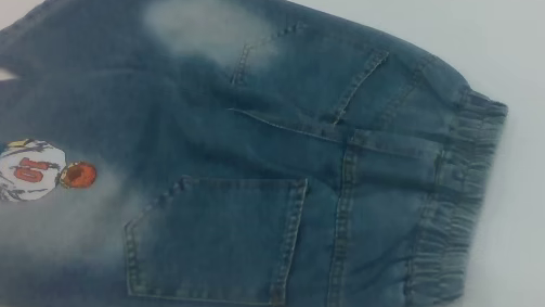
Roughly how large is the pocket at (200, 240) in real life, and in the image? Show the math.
Actual size ≈ 12.8 cm
Opposite edges: (125, 238), (294, 243)
Size in pixels = √((294 - 125)² + (243 - 238)²) = 169 px
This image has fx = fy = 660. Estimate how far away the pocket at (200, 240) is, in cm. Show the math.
Distance from the camera = focal length · actual size / size in pixels = 660 · 12.8 / 169 = 50.0 cm
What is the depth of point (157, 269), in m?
0.488
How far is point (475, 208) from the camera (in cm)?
51.9
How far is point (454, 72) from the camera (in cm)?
62.3
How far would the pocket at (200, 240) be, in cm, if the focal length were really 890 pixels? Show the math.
Distance from the camera = focal length · actual size / size in pixels = 890 · 12.8 / 169 = 67.4 cm
